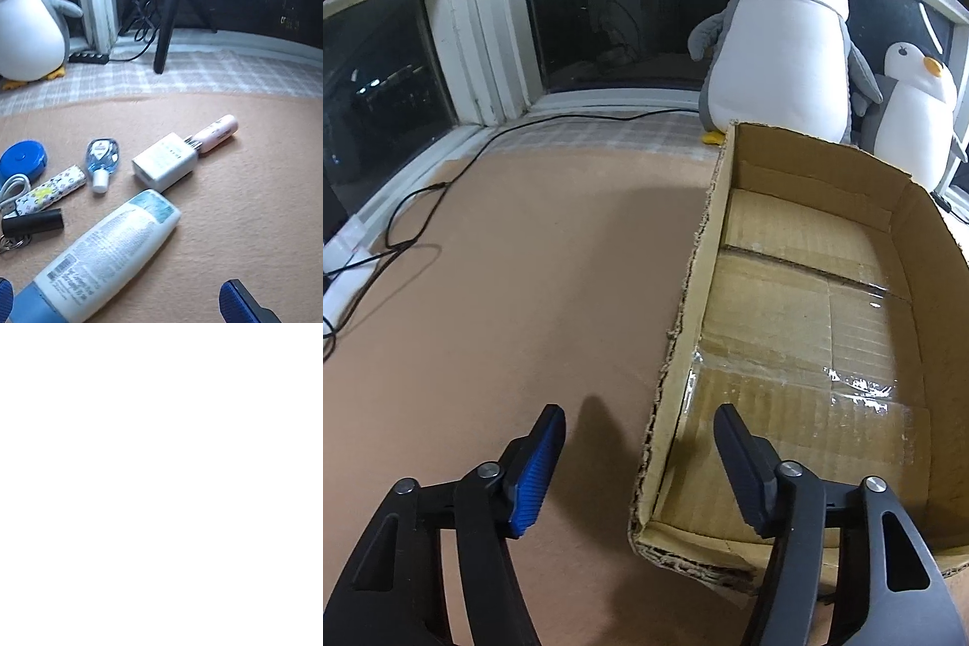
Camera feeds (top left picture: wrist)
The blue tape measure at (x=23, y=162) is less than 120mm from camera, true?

no

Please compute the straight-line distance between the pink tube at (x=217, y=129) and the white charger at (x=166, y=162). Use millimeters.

about 74mm

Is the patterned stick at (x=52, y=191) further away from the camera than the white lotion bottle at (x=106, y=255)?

yes

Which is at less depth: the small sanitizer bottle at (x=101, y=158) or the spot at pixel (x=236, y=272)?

the spot at pixel (x=236, y=272)

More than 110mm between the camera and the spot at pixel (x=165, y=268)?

yes

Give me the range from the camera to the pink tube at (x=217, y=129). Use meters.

about 0.253m

